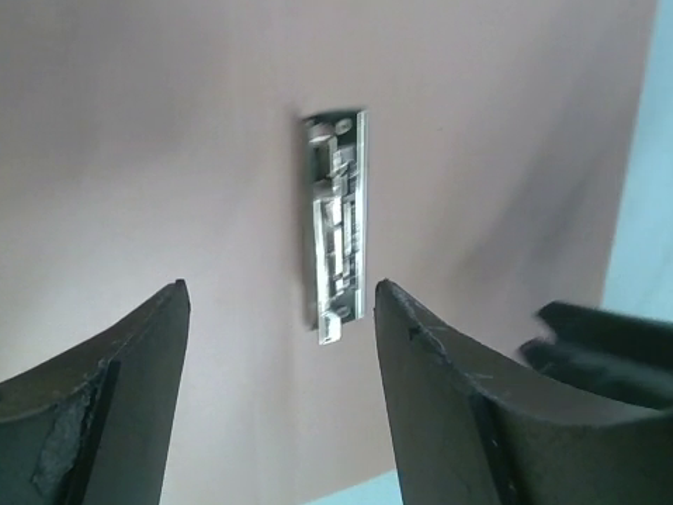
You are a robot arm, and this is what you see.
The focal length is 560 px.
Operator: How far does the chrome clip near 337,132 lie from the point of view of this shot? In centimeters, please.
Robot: 22.9
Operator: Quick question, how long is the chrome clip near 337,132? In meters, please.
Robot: 0.105
